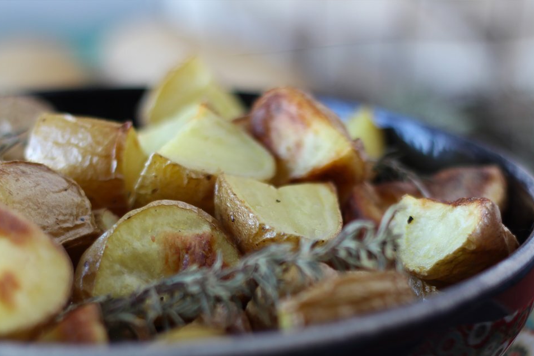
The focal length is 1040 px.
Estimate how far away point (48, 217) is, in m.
0.275
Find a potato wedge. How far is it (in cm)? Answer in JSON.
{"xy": [151, 249], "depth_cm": 27.2}
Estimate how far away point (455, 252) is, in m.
0.276
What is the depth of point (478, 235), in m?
0.275
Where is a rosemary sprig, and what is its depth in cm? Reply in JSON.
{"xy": [244, 280], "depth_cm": 25.6}
